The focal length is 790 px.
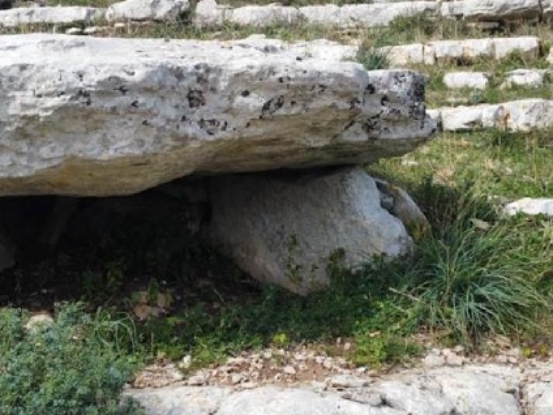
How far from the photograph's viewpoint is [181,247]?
4.97 metres

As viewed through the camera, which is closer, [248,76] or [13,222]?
[248,76]

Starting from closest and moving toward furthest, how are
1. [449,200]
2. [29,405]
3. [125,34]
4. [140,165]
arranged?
1. [29,405]
2. [140,165]
3. [449,200]
4. [125,34]

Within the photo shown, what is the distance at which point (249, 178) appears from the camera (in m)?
5.09

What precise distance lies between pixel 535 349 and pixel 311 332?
1178 millimetres

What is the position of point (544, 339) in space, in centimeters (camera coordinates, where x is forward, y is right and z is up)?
(415, 142, -70)

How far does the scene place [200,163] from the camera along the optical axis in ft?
13.4

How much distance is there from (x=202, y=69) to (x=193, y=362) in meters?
1.48

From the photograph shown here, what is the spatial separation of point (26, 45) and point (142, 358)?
165 centimetres

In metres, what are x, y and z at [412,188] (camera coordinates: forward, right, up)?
(5.60, 0.98, 0.14)

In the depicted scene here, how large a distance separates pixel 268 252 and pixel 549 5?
9058 mm

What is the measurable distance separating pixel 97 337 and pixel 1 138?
110 cm

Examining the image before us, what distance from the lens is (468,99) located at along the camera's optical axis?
8.54m

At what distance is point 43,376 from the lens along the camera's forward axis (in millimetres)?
3220

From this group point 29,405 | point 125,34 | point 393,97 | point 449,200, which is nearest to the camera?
point 29,405

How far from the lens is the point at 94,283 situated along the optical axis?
468 cm

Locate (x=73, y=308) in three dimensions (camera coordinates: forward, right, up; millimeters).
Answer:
(3747, -957, -477)

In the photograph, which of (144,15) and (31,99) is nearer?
(31,99)

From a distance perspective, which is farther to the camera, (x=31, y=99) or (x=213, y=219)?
(x=213, y=219)

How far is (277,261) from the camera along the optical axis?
4.79 meters

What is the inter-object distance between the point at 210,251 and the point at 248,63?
1652mm

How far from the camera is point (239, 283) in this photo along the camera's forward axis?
489 cm

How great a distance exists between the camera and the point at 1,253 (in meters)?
4.92
